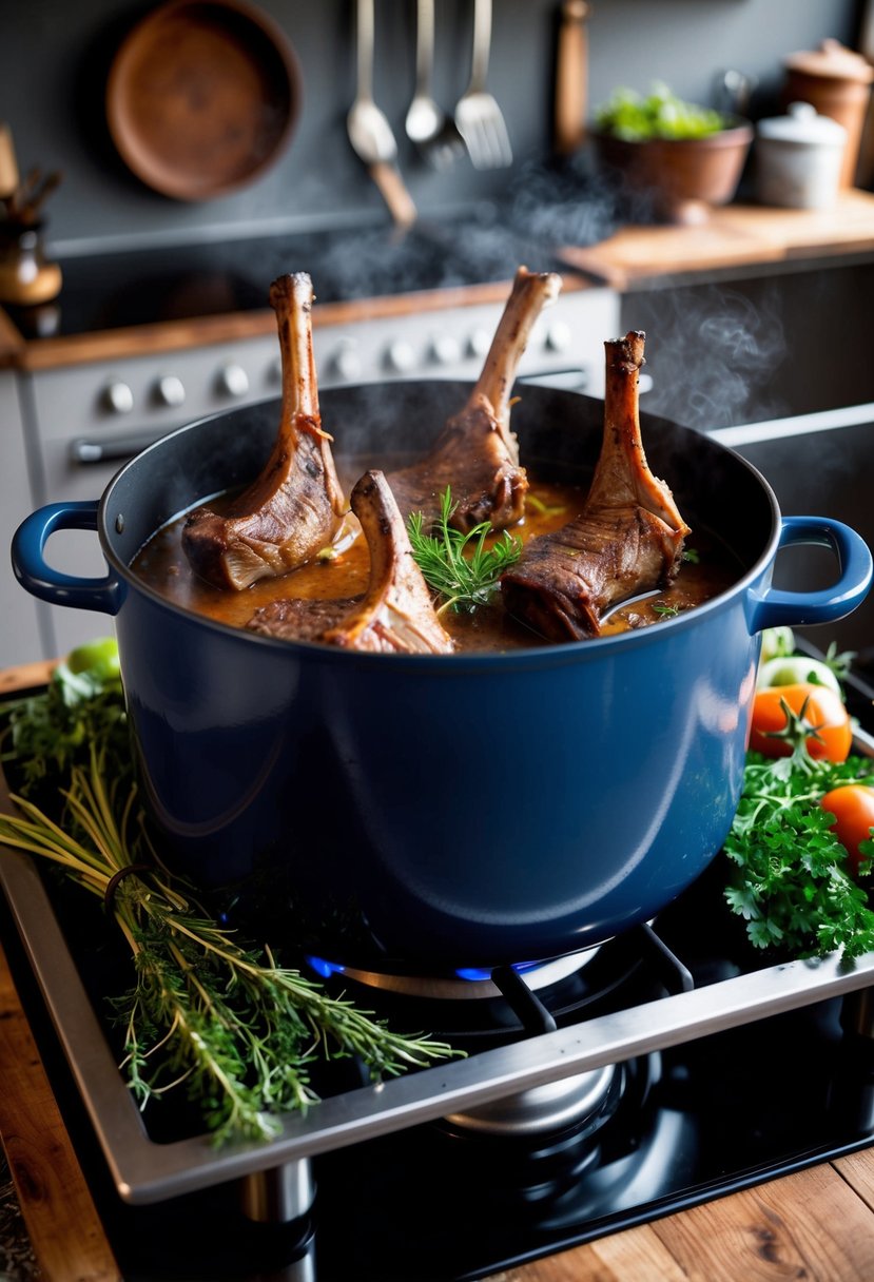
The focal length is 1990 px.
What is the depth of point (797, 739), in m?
1.310
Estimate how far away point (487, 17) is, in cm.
232.1
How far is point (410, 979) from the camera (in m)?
1.202
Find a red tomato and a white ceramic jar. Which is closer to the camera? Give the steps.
Red tomato: pixel (815, 716), depth ≈ 133.2 cm
White ceramic jar: pixel (798, 159), depth ≈ 237.2 cm
Compare the depths: 133.2 < 237.2
Answer: red tomato
